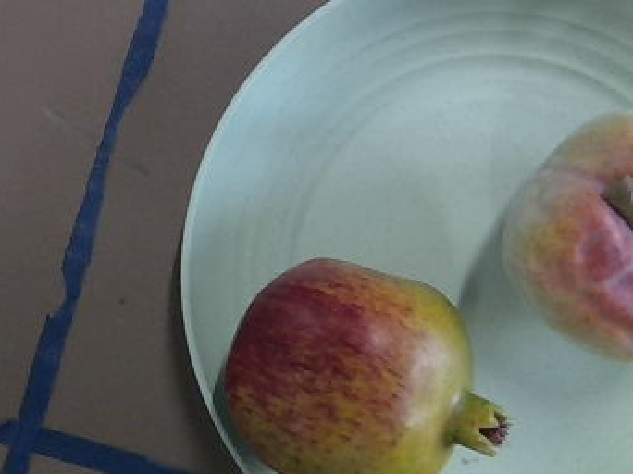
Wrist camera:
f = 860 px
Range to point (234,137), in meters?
0.299 meters from the camera.
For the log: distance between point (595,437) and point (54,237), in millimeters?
Roughly 212 millimeters in a straight line.
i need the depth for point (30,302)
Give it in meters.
I'd say 0.321 meters.
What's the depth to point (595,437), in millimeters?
Somewhere near 311 millimeters.
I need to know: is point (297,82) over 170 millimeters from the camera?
yes
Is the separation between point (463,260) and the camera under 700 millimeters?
yes
